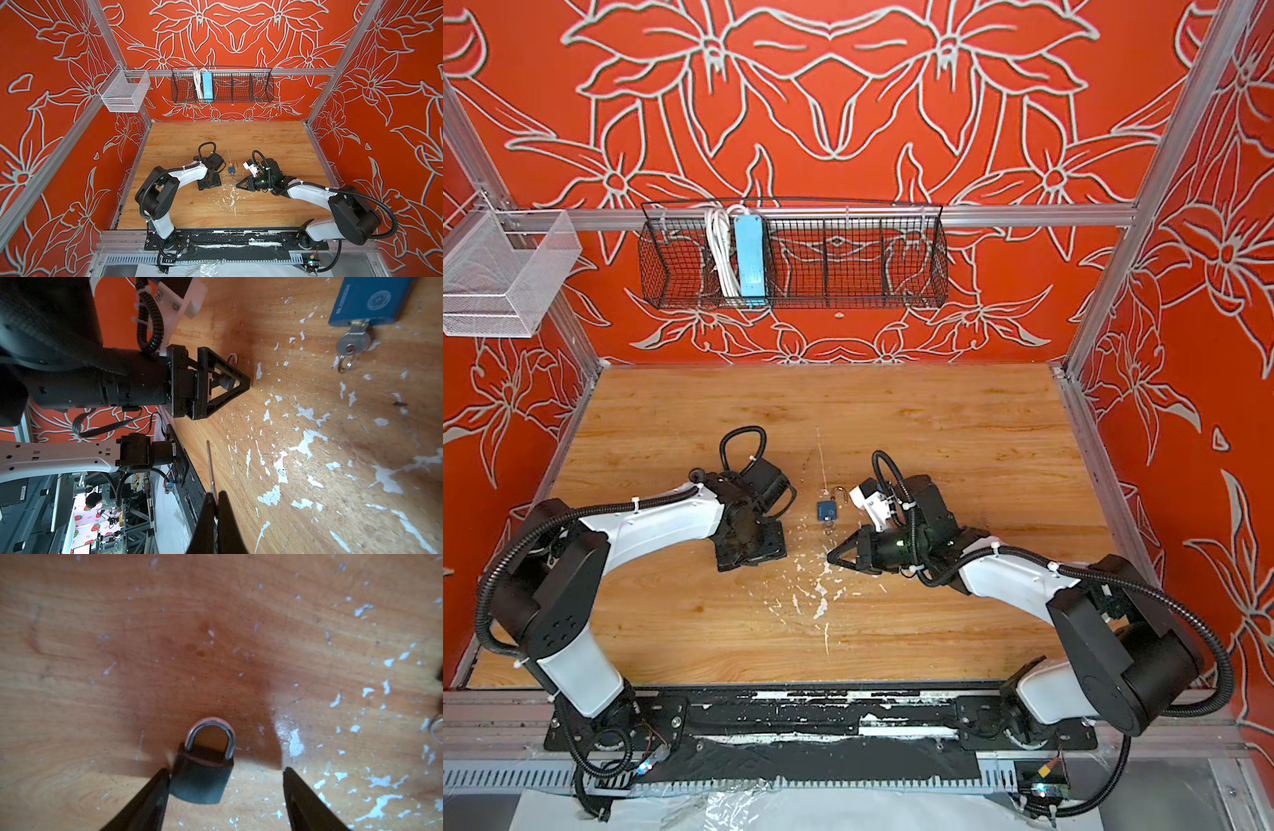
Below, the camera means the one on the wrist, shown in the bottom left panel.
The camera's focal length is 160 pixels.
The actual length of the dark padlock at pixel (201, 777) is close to 4.7 centimeters.
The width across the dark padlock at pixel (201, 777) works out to 3.1 centimeters.
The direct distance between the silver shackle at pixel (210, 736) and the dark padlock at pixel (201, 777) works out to 2.0 centimeters.
